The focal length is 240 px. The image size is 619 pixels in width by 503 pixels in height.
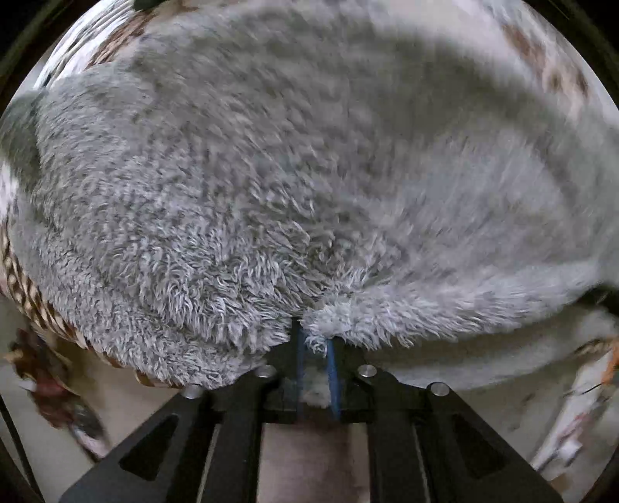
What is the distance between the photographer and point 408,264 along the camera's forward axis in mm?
97

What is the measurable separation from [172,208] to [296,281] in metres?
0.071

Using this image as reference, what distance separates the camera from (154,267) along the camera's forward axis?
0.317 feet

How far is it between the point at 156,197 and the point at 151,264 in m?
0.035

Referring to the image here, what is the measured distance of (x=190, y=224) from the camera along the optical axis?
99mm

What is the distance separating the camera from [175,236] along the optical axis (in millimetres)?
99

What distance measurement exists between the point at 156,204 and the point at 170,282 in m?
0.042

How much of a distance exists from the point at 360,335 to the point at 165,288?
9.1 cm

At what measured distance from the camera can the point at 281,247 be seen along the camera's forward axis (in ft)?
0.323

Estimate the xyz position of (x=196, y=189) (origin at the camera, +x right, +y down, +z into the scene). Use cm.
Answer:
(-5.7, -3.5, 10.1)

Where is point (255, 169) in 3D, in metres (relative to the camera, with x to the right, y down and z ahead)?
(-0.027, -0.042, 0.100)

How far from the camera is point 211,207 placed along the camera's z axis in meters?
0.101

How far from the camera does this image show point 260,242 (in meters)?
0.099

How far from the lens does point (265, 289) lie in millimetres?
98

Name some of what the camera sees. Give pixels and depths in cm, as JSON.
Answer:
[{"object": "pants", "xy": [240, 201], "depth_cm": 10.1}]
